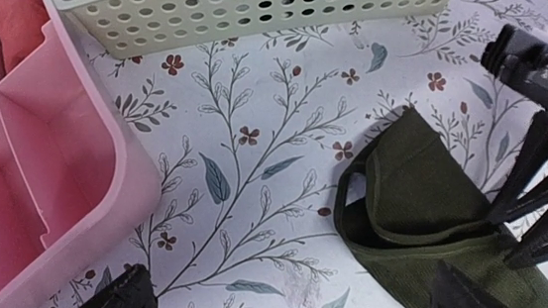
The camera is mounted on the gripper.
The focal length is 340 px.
What's nearer the fingertips, the cloth at column 420, row 212 or the pink organiser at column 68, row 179?
(a) the cloth
(b) the pink organiser
Answer:
(a)
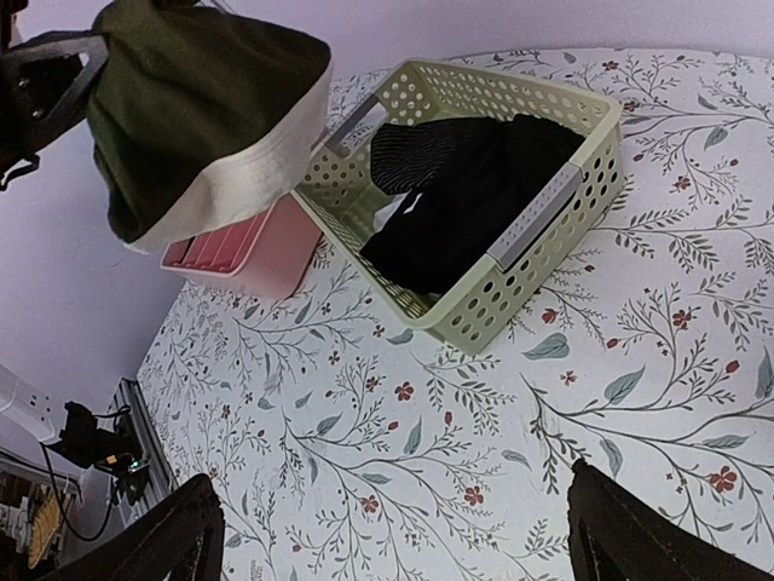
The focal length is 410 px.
What's nearer the fingertips, the dark cloth at column 477, row 170 or the pink organiser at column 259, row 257?
(a) the dark cloth
(b) the pink organiser
Answer:
(a)
